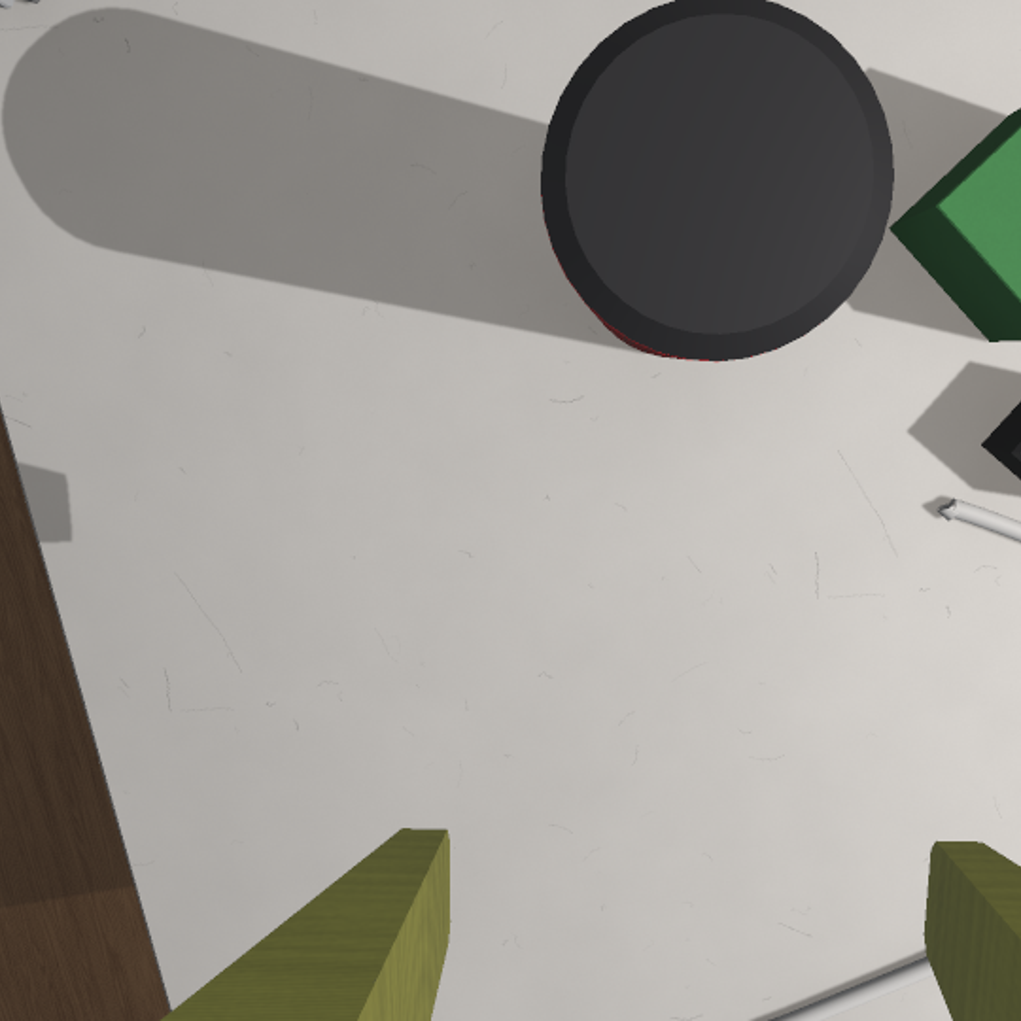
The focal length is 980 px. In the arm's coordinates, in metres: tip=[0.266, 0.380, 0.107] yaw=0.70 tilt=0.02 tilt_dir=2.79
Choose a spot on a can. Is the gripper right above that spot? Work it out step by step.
Can: at (717, 178)
Going straight down, the gripper lands at: (653, 578)
Error right in the picture ≈ 0.003 m
Error up in the picture ≈ 0.092 m
Picture right, in the arm's axes = (cos(yaw), sin(yaw)) = (cos(0.70), sin(0.70)) = (0.765, 0.644)
Picture up, in the arm's axes = (-sin(yaw), cos(yaw)) = (-0.644, 0.765)
Move = error right · picture right + error up · picture up = 0.003 · (0.765, 0.644) + 0.092 · (-0.644, 0.765) = (-0.057, 0.072) m
Goal = tip + move = (0.266, 0.380) + (-0.057, 0.072) = (0.209, 0.452) m
Length of the move = √((-0.057)² + 0.072²) = 0.092 m
Lined up (within 0.02 m)? 0.092 ≥ 0.02, so no
